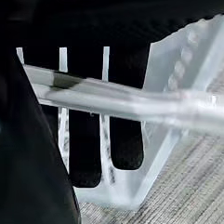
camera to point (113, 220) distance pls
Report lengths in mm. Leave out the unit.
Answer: 605
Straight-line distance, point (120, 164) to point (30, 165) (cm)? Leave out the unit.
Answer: 6.8
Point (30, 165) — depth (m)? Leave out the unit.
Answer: 0.062
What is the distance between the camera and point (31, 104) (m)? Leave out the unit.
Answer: 0.061
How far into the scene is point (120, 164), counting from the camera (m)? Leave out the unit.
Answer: 0.125
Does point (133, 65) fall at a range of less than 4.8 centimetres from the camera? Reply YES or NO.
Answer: NO
